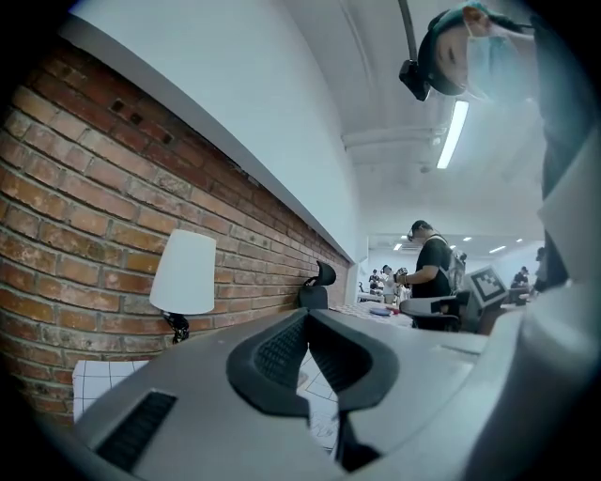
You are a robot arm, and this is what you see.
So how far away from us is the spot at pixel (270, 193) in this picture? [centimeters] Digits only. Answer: 70.7
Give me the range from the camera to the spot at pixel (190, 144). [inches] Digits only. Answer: 13.2
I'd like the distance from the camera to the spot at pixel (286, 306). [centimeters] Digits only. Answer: 86.0
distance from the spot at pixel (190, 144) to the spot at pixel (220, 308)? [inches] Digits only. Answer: 23.0
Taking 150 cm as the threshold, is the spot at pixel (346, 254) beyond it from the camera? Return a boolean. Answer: True
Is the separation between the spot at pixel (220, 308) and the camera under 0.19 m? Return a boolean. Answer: False
